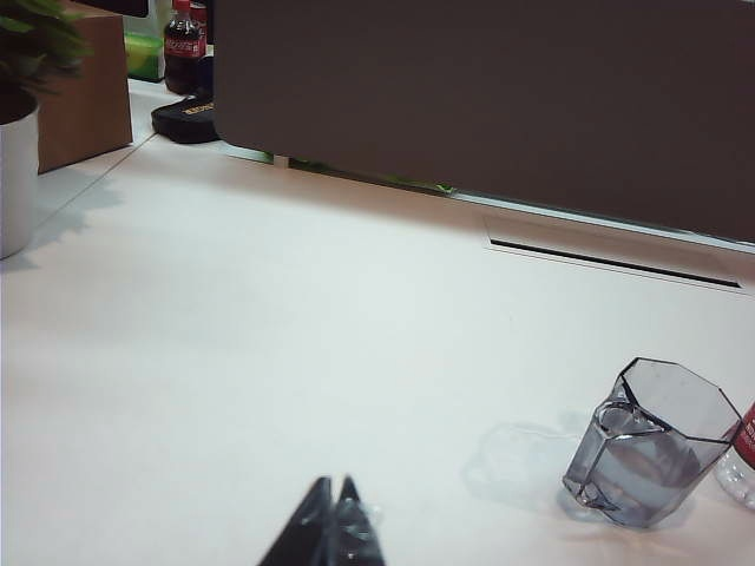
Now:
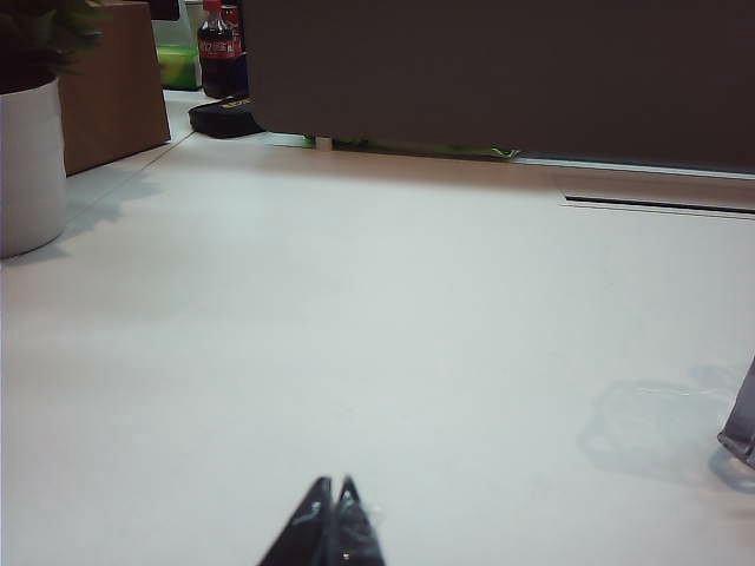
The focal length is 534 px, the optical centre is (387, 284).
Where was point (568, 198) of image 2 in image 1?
[492, 241]
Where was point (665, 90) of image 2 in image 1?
[585, 154]
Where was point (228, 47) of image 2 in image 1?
[193, 47]
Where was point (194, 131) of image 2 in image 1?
[155, 133]
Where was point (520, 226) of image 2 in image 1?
[448, 268]
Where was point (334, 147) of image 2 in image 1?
[290, 166]
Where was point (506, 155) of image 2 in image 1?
[446, 190]
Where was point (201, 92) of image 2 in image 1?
[162, 84]
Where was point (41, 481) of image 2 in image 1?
[28, 488]
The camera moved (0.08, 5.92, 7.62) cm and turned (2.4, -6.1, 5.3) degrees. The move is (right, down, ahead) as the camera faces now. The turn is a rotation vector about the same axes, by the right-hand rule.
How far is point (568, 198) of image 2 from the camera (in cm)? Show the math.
Same point in image 1: (492, 241)
Lens distortion: small
With the camera's turn undone = (492, 241) rotated by (-2.4, 6.1, -5.3) degrees = (549, 250)
Disparity in y = 250 - 198 = 52 px
Pixels from centre = 250 - 284 = -34 px
Depth = (focal length · move down - pixels from centre · move ahead) / disparity = (534 · 5.92 - (-34) · 7.62) / 52 = (3161.28 - (-259.08)) / 52 = 3420.36 / 52 = 65.8 cm
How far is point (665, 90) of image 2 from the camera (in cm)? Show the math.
Same point in image 1: (585, 154)
Lens distortion: small
With the camera's turn undone = (585, 154) rotated by (-2.4, 6.1, -5.3) degrees = (637, 151)
Disparity in y = 151 - 90 = 61 px
Pixels from centre = 151 - 284 = -133 px
Depth = (focal length · move down - pixels from centre · move ahead) / disparity = (534 · 5.92 - (-133) · 7.62) / 61 = (3161.28 - (-1013.46)) / 61 = 4174.74 / 61 = 68.4 cm
